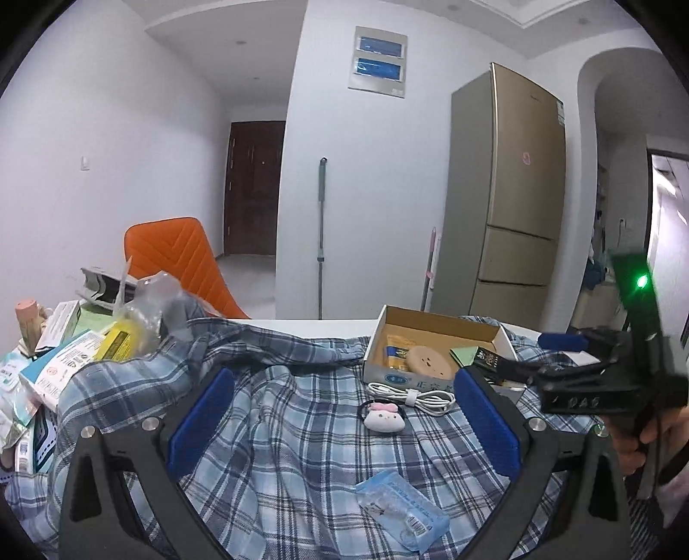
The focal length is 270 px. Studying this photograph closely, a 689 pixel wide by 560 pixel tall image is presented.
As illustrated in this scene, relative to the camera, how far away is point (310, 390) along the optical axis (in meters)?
0.335

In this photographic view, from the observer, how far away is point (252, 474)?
197 millimetres

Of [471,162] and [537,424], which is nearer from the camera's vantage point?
[537,424]

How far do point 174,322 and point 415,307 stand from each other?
1.544 metres

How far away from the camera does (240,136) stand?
339.6 cm

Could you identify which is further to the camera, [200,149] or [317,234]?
[200,149]

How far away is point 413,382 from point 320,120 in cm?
139.7

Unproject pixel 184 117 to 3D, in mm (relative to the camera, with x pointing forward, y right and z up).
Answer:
(1973, -1701, 1844)

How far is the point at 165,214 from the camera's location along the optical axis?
207.9 cm

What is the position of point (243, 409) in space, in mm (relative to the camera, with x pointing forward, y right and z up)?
(257, -112, -132)

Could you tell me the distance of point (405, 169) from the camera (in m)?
1.361

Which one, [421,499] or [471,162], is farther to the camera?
[471,162]

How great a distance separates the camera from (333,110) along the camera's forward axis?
121.1cm

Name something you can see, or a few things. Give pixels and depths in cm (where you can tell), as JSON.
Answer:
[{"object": "clear blue packet", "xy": [400, 510]}, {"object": "plaid shirt", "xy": [279, 430], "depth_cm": 23.4}, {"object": "coiled white cable", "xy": [409, 396]}, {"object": "small plush hair tie", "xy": [385, 415]}]

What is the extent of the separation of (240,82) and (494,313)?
3609 millimetres

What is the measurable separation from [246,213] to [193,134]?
5.396ft

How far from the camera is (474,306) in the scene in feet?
3.708

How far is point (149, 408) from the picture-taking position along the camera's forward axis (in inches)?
5.84
